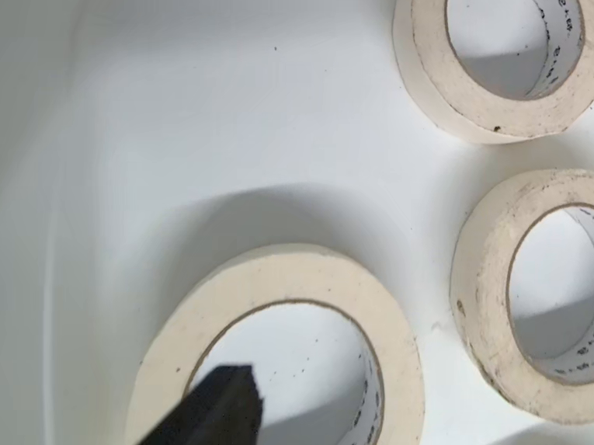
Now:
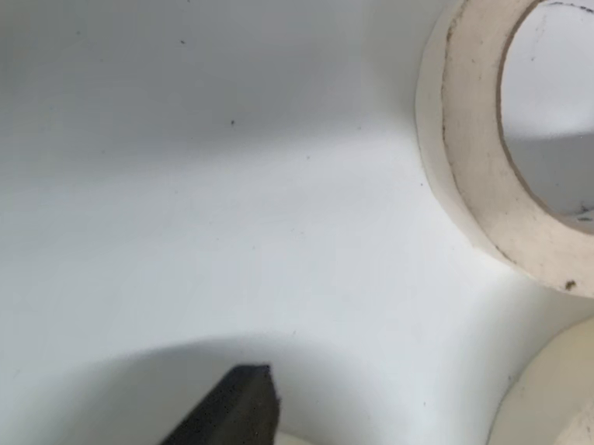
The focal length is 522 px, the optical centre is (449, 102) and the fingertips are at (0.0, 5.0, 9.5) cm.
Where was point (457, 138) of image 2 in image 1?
[422, 40]
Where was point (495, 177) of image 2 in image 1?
[447, 64]
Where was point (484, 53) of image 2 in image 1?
out of view
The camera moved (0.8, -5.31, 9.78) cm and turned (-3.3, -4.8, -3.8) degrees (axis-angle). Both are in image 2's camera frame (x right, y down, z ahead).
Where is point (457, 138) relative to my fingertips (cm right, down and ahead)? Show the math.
In image 1: (422, 40)
Lens distortion: small, but non-square pixels can throw off triangulation
Estimated depth ≈ 15.7 cm
Right of the camera = (x - centre x) × depth / focal length = (457 - 449) × 15.7 / 522 = 0.2 cm
Down from the camera = (y - centre y) × depth / focal length = (138 - 102) × 15.7 / 522 = 1.1 cm
From the fingertips = (right, down, depth) - fingertips = (0.2, 1.1, 15.7) - (0.0, 5.0, 9.5) = (0.2, -3.9, 6.2) cm
Between the fingers? no
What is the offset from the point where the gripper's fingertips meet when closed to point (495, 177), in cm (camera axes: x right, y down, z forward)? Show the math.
In image 1: (447, 64)
Lens distortion: small
Corrected for the turn = (447, 64) rotated by (3.3, 4.8, 3.8) degrees = (494, 35)
Disparity in y = 35 - 177 = -142 px
Pixels from centre = 35 - 102 = -67 px
Depth = (focal length × move down - pixels from centre × move ahead) / disparity = (522 × (-5.31) - (-67) × 9.78) / (-142) = (-2771.82 - (-655.26)) / (-142) = -2116.56 / (-142) = 14.9 cm
Right of the camera = (x - centre x) × depth / focal length = (495 - 449) × 14.9 / 522 = 1.3 cm
Down from the camera = (y - centre y) × depth / focal length = (177 - 102) × 14.9 / 522 = 2.1 cm
From the fingertips = (right, down, depth) - fingertips = (1.3, 2.1, 14.9) - (0.0, 5.0, 9.5) = (1.3, -2.9, 5.4) cm
Between the fingers? no
